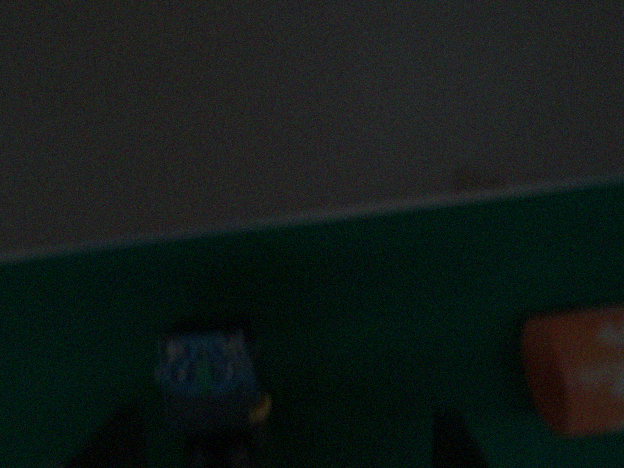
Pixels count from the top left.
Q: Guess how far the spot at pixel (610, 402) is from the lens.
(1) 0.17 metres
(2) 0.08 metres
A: (1) 0.17 metres
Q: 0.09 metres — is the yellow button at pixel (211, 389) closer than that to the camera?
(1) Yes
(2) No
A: (2) No
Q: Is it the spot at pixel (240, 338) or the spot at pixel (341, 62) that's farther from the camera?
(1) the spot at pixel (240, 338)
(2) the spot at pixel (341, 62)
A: (2) the spot at pixel (341, 62)
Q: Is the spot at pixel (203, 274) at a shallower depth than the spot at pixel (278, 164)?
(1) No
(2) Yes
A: (2) Yes
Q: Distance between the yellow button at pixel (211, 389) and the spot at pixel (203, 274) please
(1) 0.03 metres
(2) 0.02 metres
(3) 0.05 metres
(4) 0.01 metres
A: (3) 0.05 metres
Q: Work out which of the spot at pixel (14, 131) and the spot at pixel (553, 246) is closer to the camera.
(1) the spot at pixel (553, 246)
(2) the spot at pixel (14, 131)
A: (1) the spot at pixel (553, 246)
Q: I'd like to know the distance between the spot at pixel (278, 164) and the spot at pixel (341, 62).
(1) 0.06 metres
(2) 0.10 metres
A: (1) 0.06 metres
